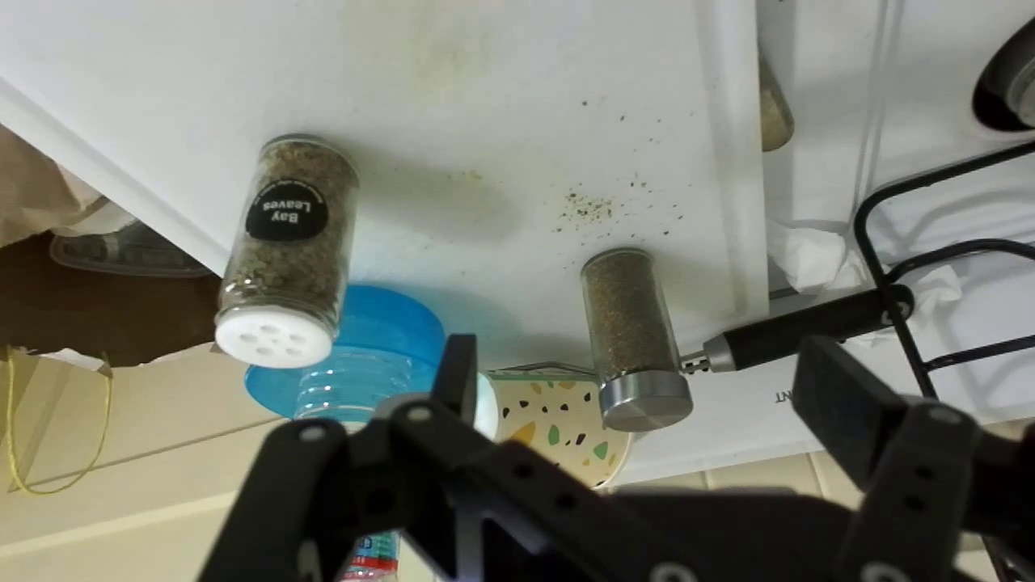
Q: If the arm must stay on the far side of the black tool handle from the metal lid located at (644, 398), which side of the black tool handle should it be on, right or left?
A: right
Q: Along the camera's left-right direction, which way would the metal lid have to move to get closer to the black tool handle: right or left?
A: right
